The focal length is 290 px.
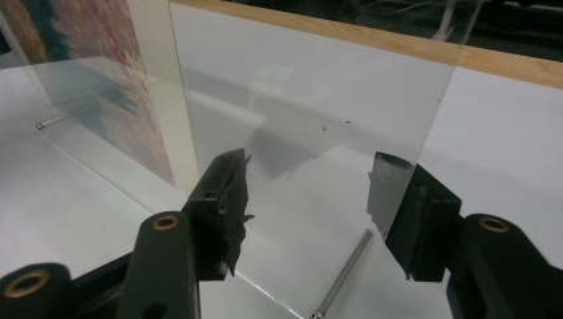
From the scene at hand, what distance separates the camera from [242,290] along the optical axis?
0.570 feet

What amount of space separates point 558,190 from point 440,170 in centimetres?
7.3

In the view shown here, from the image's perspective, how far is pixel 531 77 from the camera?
11.92 inches

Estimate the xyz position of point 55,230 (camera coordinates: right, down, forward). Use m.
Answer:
(-0.170, 0.054, 0.216)

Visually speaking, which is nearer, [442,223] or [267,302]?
[442,223]

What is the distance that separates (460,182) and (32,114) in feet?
1.403

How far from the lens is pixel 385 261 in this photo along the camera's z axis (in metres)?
0.177

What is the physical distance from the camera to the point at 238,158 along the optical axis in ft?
0.324

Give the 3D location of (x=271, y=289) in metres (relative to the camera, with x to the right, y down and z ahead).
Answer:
(-0.006, 0.078, 0.173)

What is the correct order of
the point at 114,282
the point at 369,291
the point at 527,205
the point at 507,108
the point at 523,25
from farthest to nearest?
the point at 523,25
the point at 507,108
the point at 527,205
the point at 369,291
the point at 114,282

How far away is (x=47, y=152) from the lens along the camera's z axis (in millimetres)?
276

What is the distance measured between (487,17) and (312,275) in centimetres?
202.6

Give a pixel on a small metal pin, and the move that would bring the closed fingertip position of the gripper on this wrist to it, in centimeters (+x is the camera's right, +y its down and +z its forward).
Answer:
(341, 275), offset (2.8, 6.4, 6.1)

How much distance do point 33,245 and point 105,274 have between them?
0.674 feet

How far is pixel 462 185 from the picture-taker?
0.205m

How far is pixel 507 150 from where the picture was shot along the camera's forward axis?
221 mm

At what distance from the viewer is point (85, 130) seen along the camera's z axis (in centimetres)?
29.2

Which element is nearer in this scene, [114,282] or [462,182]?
[114,282]
